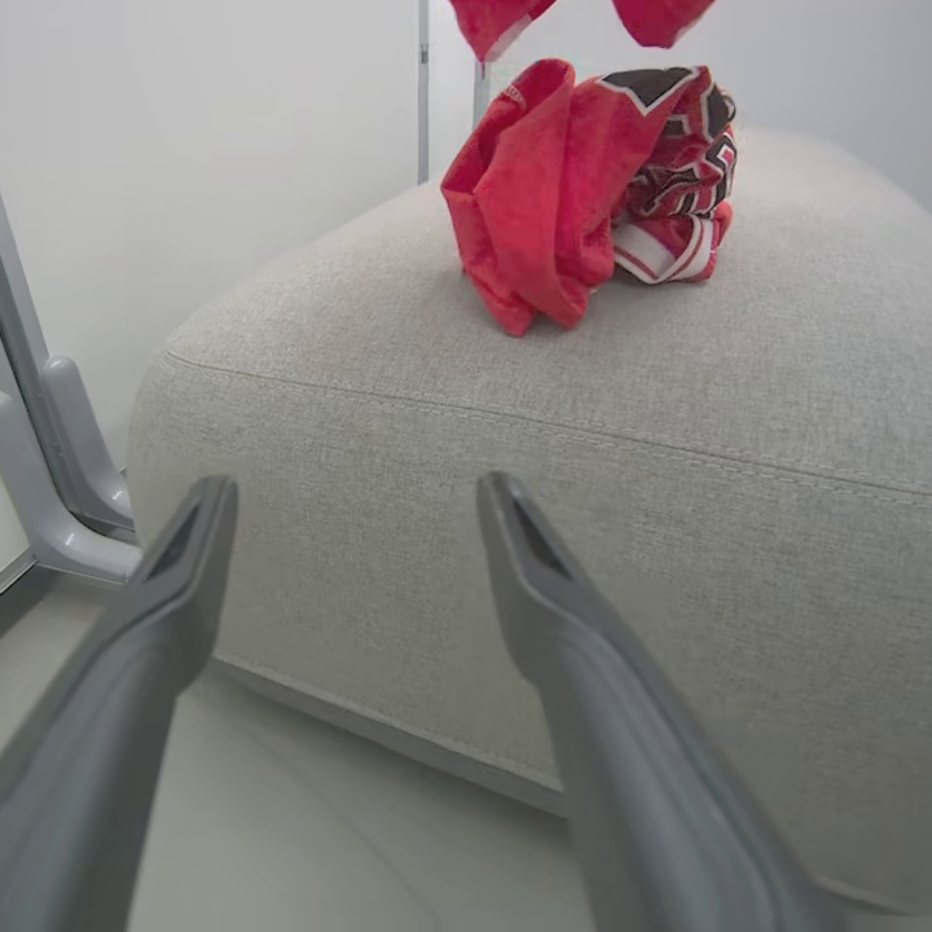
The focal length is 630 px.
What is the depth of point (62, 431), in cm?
65.2
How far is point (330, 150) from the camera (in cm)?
106.4
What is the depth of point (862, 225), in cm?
42.1
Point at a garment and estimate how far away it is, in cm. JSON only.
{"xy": [589, 172], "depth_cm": 29.2}
